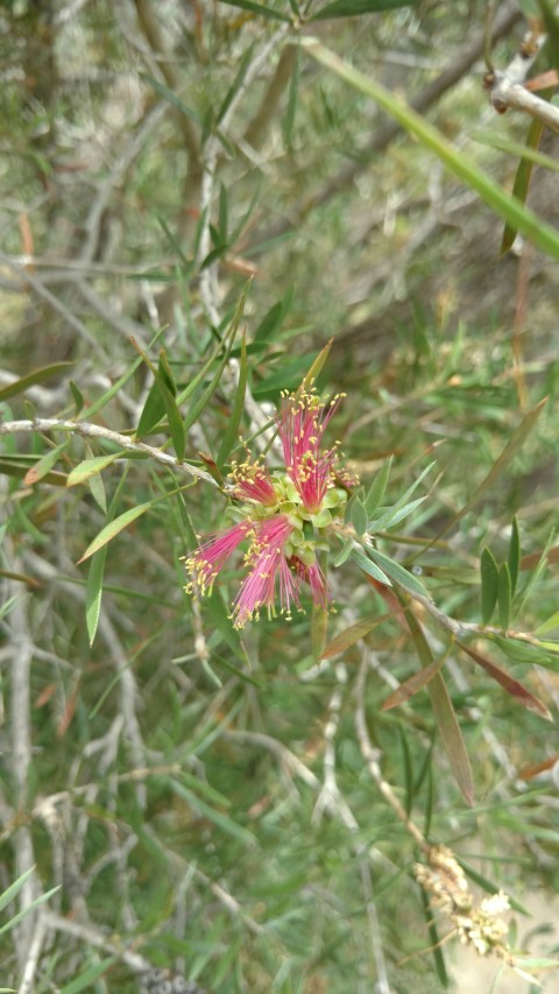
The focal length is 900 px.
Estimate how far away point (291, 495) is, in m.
0.228
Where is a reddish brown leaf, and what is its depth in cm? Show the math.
Position in the image: (508, 683)
Opposite edges: (457, 642), (551, 719)
Size in pixels = √((551 - 457)² + (719 - 642)²) = 122 px
True size ≈ 3.3 cm
Depth = focal length × true size / size in pixels = 900 × 3.3 / 122 = 24.3 cm
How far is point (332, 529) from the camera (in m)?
0.228
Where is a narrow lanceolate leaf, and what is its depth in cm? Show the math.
Position in the image: (444, 712)
Opposite edges: (407, 607), (472, 803)
Size in pixels = √((472 - 407)² + (803 - 607)²) = 206 px
True size ≈ 5.5 cm
Depth = focal length × true size / size in pixels = 900 × 5.5 / 206 = 24.0 cm
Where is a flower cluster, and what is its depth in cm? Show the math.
Position in the image: (278, 516)
Opposite edges: (239, 626), (320, 400)
Size in pixels = √((320 - 239)² + (626 - 400)²) = 240 px
True size ≈ 6.3 cm
Depth = focal length × true size / size in pixels = 900 × 6.3 / 240 = 23.6 cm
